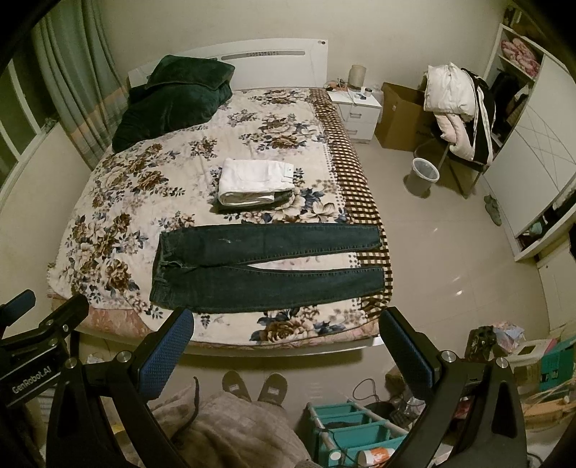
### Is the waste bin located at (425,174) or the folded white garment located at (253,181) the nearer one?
The folded white garment.

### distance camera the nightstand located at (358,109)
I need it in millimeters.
About 1530 mm.

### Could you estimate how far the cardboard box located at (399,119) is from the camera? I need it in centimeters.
About 153.1 cm.

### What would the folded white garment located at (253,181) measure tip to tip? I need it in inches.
About 11.9 in.

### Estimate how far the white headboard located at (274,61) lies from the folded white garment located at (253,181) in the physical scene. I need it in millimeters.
About 1384 mm.

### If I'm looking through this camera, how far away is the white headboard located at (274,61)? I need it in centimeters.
About 137.1 cm.

